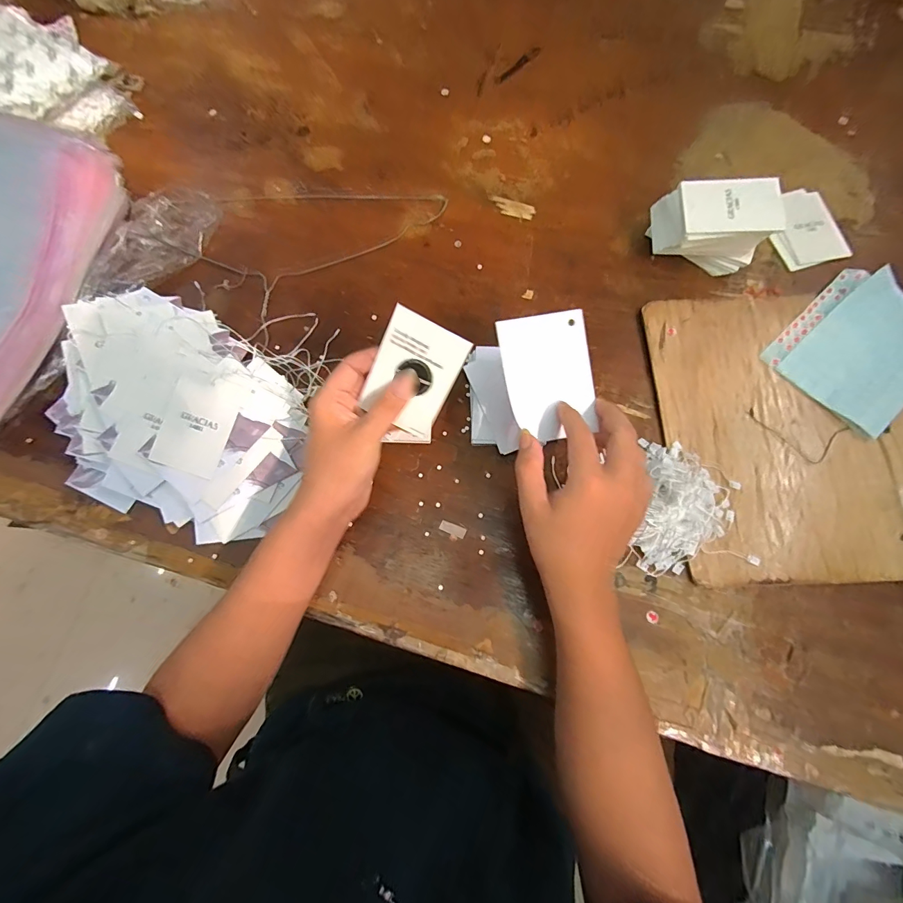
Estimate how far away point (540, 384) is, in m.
0.329
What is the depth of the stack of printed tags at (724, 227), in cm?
42.6
